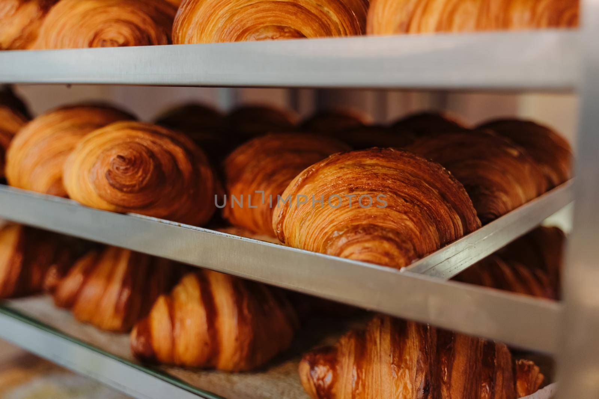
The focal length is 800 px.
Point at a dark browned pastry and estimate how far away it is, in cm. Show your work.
Pixel: (377, 209)
Edge pixels: (276, 209), (472, 206)
Size in the image = √((472 − 276)² + (209 − 206)²) = 196 px
True size ≈ 10.0 cm
Distance = focal length × true size / size in the image = 800 × 10.0 / 196 = 40.8 cm
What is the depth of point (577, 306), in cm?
32.1
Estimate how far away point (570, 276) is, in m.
0.32
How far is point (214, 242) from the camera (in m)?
0.41
